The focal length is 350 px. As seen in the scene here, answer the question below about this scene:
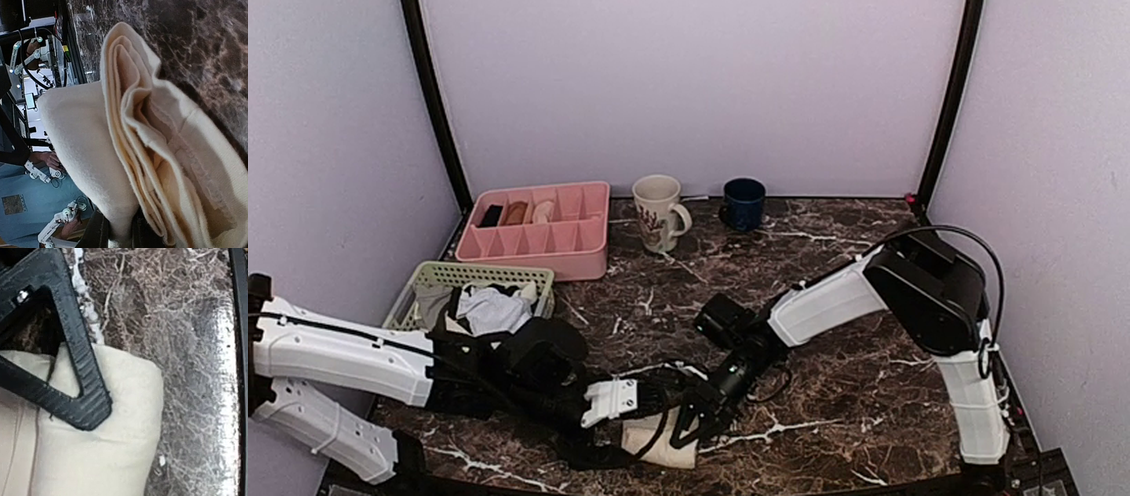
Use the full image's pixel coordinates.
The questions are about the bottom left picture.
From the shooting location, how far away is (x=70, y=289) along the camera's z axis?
5.35 inches

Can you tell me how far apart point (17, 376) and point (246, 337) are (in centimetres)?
12.9

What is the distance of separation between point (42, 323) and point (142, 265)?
71 mm

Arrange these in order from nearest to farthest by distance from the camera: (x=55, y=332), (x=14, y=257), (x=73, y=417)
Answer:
(x=14, y=257), (x=73, y=417), (x=55, y=332)

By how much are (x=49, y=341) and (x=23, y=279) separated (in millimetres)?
69

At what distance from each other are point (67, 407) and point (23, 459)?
3.9 cm

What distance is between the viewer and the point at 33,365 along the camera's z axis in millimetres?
158

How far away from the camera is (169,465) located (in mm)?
173

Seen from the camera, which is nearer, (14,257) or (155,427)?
(14,257)

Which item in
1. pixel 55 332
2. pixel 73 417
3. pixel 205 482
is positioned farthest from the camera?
pixel 55 332

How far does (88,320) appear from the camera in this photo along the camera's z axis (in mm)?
199

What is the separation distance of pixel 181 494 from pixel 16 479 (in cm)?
8.1

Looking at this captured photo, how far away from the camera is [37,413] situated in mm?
159

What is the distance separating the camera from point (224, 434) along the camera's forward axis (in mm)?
177

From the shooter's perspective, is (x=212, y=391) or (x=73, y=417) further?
(x=212, y=391)

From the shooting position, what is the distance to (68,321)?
13.8 cm

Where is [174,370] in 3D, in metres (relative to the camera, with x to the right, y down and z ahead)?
(0.027, -0.001, 0.189)

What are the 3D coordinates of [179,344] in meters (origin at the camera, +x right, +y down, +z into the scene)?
(0.031, -0.015, 0.193)

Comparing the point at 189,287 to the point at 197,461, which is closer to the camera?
the point at 197,461

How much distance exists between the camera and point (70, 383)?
0.482 feet

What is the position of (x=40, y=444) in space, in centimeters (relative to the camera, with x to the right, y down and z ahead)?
(-3.8, 3.3, 15.2)

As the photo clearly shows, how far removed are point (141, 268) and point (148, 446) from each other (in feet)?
0.367

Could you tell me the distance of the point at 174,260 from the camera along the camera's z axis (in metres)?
0.211
